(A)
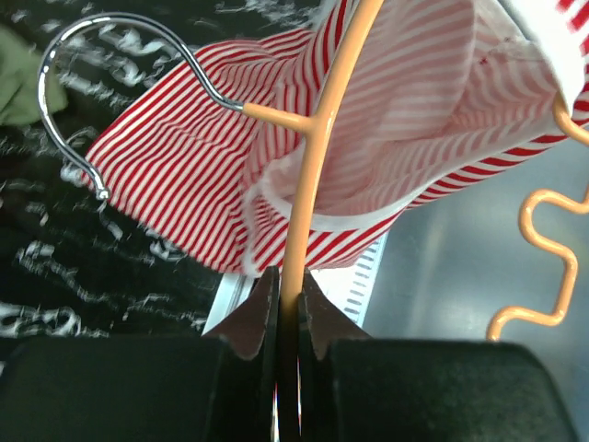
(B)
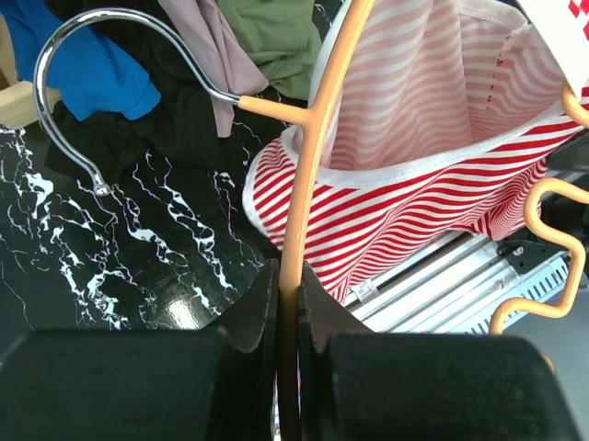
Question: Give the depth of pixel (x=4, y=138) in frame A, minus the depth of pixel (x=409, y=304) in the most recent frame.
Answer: -0.098 m

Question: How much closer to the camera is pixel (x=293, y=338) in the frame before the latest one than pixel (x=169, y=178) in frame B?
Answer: 0.358 m

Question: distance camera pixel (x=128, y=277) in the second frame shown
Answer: 0.440 m

